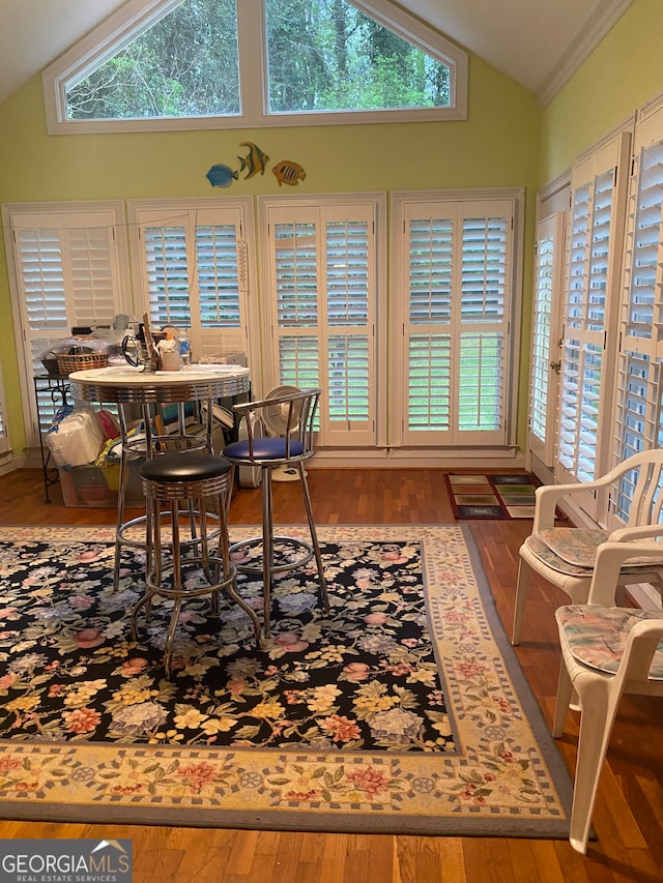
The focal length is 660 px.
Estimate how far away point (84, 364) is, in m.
4.16
